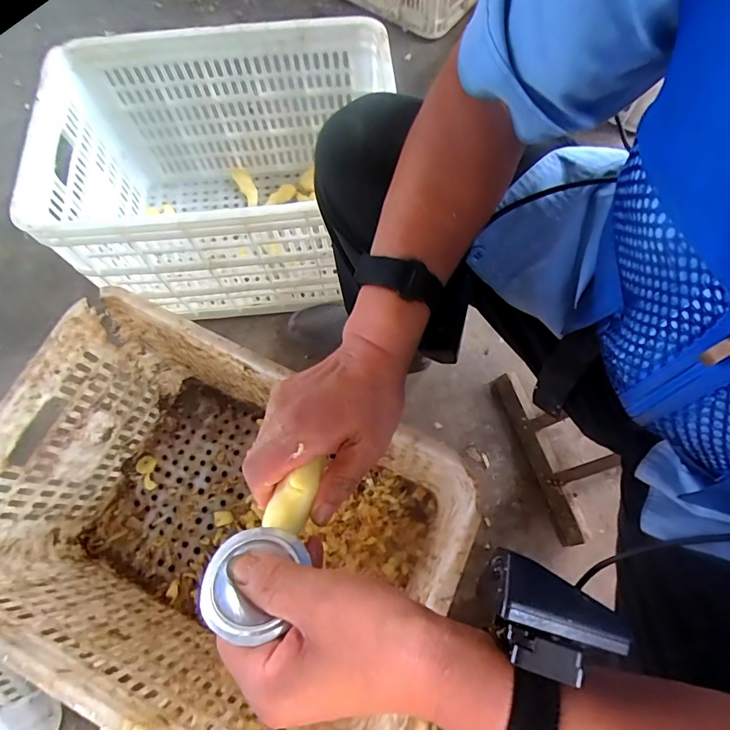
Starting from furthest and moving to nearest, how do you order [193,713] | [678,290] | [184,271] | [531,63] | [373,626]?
[184,271] > [193,713] > [531,63] > [678,290] > [373,626]

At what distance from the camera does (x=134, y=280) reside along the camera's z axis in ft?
2.31

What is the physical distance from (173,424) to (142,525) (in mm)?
163

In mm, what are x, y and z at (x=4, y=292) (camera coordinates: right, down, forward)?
(-664, -132, 844)

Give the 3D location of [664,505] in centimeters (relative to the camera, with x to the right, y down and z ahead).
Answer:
(23.6, 11.1, 34.9)

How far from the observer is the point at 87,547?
0.70 metres

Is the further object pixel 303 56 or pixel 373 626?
pixel 303 56

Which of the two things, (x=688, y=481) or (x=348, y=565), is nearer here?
(x=688, y=481)

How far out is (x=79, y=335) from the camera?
0.55 meters

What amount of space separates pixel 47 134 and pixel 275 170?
39.7 cm

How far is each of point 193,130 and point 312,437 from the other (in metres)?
0.79

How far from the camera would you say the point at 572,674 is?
7.98 inches

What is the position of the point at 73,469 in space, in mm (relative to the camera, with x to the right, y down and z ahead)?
(-401, 145, 627)

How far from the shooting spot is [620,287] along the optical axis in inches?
11.60

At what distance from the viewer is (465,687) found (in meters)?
0.20

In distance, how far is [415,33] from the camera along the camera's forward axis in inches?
44.53

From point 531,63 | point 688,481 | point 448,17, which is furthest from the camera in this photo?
point 448,17

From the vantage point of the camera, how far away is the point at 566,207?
37.9 cm

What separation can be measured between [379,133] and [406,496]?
1.760 feet

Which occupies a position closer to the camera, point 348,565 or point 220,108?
point 348,565

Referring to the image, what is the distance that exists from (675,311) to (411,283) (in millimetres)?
158

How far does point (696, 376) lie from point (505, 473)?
20.97 inches

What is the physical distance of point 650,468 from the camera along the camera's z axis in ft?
1.11
